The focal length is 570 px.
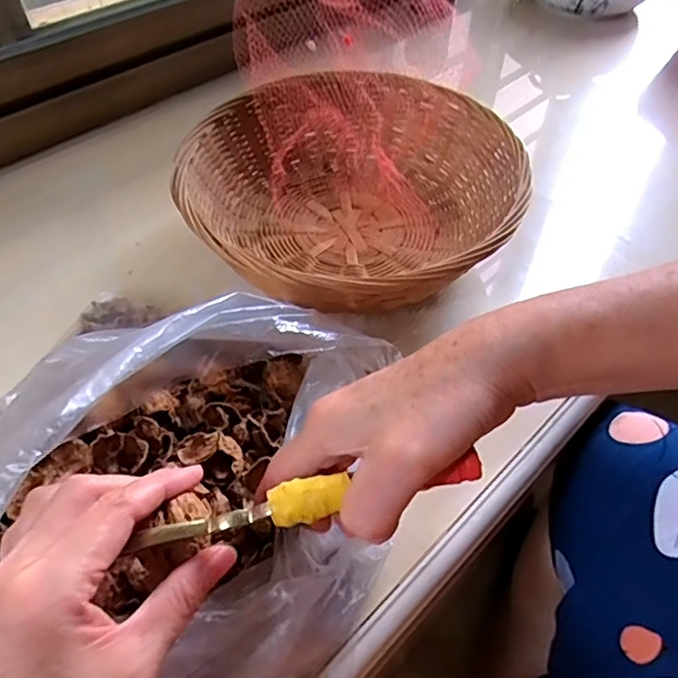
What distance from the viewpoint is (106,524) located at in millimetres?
218

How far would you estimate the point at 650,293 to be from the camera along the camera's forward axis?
0.219 metres

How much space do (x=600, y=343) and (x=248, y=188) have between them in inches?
14.65

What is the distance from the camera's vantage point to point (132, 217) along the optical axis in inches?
20.24

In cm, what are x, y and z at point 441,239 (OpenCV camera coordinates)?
(8.7, -8.5, 48.0)

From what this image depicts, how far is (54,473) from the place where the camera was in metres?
0.303

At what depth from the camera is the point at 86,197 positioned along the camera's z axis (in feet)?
1.753

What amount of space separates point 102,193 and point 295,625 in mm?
440

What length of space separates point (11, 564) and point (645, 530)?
372 mm

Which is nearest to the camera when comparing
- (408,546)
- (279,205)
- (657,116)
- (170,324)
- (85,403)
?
(85,403)

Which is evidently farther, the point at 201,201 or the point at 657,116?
the point at 657,116

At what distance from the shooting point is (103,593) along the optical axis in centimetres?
27.4

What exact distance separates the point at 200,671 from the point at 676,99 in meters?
0.980

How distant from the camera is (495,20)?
1.127m

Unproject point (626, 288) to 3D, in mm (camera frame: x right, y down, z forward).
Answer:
(113, -20, 223)

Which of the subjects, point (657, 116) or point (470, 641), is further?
point (657, 116)

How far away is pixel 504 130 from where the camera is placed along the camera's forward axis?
1.533 feet

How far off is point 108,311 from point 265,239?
0.457 feet

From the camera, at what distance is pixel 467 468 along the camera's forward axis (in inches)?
8.72

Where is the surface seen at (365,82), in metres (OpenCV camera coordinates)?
(0.024, -0.231, 0.509)

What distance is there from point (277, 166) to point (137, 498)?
1.242 ft

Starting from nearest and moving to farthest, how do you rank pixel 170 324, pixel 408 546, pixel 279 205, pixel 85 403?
pixel 85 403
pixel 170 324
pixel 408 546
pixel 279 205

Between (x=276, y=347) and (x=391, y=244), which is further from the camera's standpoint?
(x=391, y=244)
